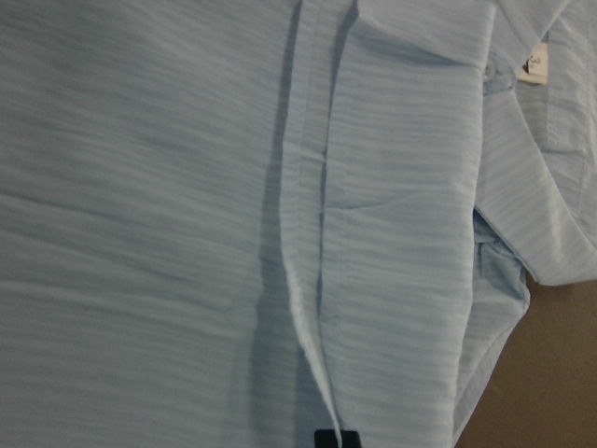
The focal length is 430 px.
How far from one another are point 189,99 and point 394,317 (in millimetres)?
120

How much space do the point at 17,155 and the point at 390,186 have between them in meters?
0.145

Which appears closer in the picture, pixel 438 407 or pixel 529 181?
pixel 438 407

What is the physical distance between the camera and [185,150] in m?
0.168

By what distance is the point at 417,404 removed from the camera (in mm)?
167

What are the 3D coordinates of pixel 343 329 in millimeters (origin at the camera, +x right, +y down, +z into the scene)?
(18, 43, 174)

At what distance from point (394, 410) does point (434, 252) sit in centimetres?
6.6

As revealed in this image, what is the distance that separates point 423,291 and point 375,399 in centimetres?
4.7

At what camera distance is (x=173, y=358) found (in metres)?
0.158

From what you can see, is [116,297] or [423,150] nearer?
[116,297]

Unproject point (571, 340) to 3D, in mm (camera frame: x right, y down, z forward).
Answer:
(139, 60, 219)

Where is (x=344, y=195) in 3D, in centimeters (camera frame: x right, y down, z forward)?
(1.9, -1.2, 18.6)

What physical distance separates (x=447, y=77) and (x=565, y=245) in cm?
10.4

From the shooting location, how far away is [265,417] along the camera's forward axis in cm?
16.6

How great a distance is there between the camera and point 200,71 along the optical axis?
0.174 metres

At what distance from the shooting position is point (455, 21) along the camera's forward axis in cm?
21.7

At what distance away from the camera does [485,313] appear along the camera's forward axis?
0.203m

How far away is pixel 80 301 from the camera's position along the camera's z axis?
15.2 cm

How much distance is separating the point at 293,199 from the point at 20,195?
9.9 centimetres

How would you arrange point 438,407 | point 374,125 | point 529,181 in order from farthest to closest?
point 529,181, point 374,125, point 438,407

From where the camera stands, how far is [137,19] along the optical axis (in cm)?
16.8

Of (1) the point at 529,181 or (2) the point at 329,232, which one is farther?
(1) the point at 529,181

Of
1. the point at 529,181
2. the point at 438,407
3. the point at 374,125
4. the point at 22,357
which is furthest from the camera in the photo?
the point at 529,181
